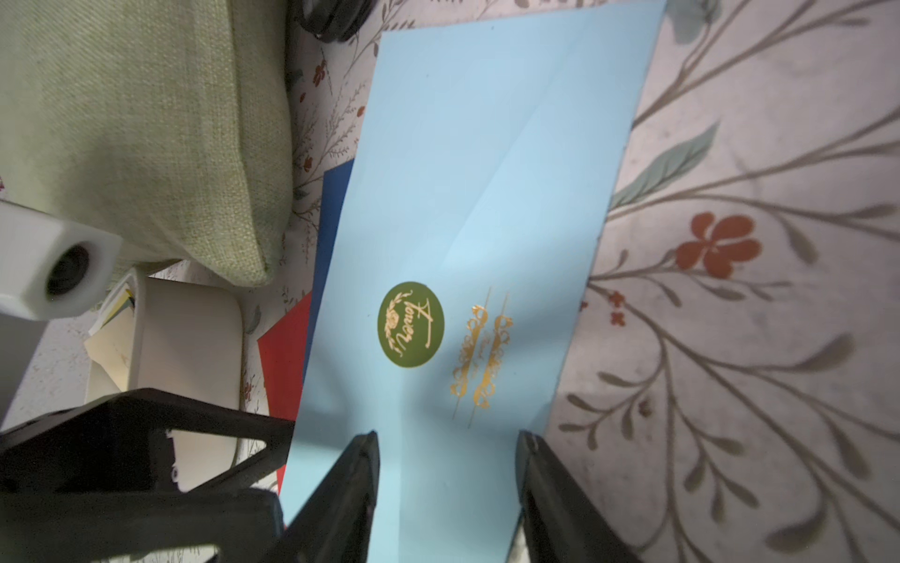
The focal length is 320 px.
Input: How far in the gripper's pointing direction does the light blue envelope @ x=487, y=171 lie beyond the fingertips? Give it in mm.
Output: It's 60 millimetres.
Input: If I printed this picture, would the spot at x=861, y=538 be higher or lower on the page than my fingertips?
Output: In the picture, the spot at x=861, y=538 appears lower than the fingertips.
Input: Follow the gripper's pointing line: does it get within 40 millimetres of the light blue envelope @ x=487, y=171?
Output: no
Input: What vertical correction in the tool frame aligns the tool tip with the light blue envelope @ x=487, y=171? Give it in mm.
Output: It's 68 millimetres up.
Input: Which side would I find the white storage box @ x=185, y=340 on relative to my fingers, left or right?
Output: The white storage box @ x=185, y=340? left.
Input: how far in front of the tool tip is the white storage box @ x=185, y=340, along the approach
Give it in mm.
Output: Looks like 104 millimetres.
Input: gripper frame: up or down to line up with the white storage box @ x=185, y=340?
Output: Go down.
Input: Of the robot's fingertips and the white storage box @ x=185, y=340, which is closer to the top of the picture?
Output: The white storage box @ x=185, y=340 is closer to the top edge than the robot's fingertips.
